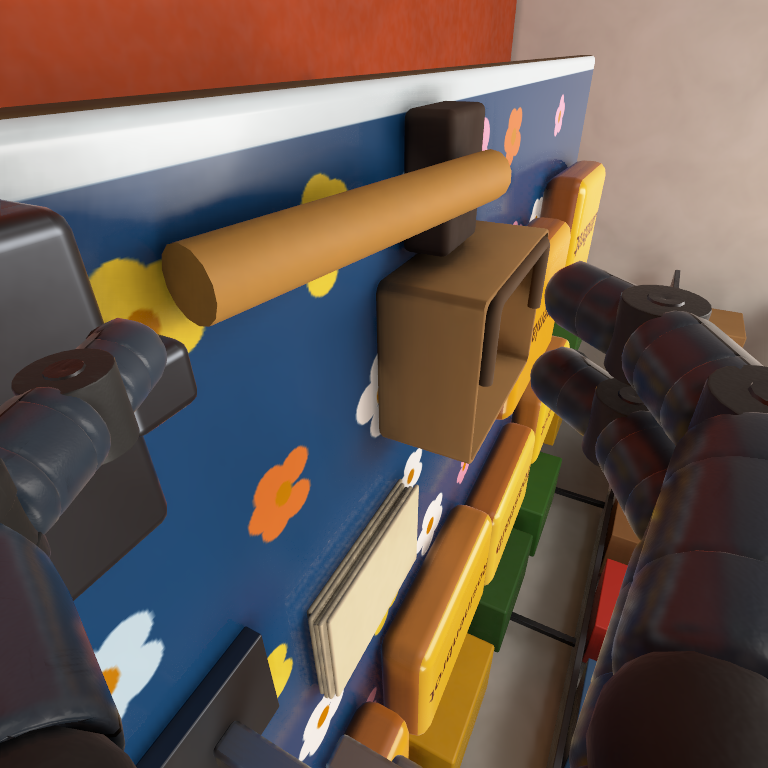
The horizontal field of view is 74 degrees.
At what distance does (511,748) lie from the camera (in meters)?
2.71

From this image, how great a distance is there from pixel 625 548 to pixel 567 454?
47.97 inches

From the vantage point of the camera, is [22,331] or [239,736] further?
[239,736]

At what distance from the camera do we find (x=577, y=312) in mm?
112

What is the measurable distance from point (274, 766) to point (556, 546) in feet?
12.45

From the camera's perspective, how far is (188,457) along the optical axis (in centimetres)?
31.7

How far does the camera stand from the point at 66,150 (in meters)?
0.21

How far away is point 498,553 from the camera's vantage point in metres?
1.18

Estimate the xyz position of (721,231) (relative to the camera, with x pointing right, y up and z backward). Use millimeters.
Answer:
(2010, 908, -3045)

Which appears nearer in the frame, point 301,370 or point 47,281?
point 47,281

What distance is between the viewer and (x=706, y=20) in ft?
8.62

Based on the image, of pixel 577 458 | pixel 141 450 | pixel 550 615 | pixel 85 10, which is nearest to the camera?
pixel 141 450

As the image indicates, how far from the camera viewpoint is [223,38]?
1212 millimetres

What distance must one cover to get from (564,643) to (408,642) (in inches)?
114.56

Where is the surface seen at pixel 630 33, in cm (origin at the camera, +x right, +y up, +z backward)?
(134.5, 191.3, -279.1)

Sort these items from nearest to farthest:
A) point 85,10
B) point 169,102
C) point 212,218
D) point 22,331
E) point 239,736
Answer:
point 22,331 < point 169,102 < point 212,218 < point 239,736 < point 85,10

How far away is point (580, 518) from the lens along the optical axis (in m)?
4.02

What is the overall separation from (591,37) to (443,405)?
10.728ft

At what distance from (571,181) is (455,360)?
73.5cm

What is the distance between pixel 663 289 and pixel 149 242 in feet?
0.77

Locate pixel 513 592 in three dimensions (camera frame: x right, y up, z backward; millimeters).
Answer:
(722, -1163, -2853)

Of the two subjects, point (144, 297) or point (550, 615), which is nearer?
point (144, 297)

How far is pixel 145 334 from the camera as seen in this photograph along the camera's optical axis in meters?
0.12
